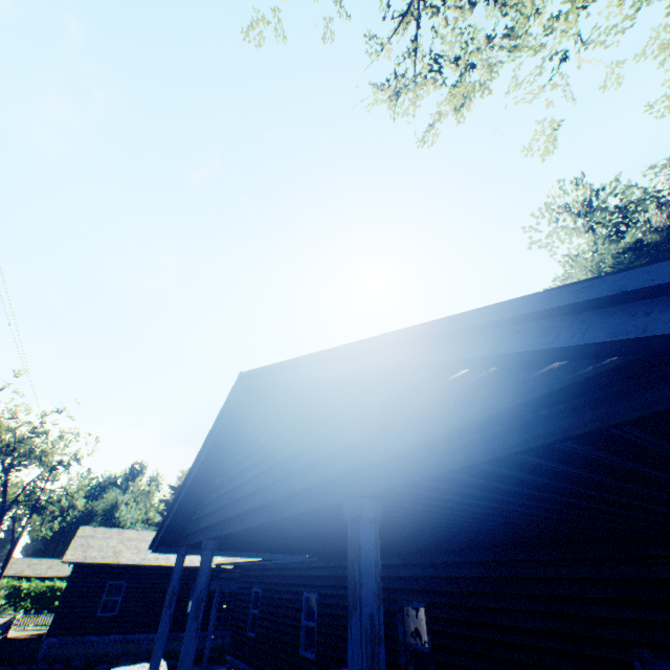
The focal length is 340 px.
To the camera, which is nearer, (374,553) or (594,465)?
(594,465)

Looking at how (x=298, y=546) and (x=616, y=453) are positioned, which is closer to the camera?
(x=616, y=453)

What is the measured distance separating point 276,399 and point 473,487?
11.9ft

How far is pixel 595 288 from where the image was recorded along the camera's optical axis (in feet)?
3.76

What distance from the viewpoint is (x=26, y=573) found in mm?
49406

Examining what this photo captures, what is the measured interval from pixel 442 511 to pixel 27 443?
234ft

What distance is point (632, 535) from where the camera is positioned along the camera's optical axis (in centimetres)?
449

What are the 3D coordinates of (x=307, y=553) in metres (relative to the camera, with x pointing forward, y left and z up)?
(9.13, 0.76, -5.95)

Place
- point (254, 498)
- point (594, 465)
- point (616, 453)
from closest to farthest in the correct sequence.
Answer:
point (616, 453) → point (594, 465) → point (254, 498)

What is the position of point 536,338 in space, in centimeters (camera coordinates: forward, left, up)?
(136, -82, -1)

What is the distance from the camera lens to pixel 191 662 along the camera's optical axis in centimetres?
539

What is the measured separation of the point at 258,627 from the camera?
1365 cm

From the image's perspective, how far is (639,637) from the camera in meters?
4.60

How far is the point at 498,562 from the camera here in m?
6.48

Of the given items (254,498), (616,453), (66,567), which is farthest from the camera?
(66,567)

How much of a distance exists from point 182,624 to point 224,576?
639 centimetres

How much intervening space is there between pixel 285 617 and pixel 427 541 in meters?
9.87

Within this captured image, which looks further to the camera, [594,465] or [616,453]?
[594,465]

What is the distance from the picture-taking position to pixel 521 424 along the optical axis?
1.84 meters

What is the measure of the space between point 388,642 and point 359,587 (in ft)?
25.9

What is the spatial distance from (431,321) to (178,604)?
92.8 feet

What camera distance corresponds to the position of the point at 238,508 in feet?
17.6

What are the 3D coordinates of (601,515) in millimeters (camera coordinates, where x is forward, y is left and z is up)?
(3285, -2613, -1771)
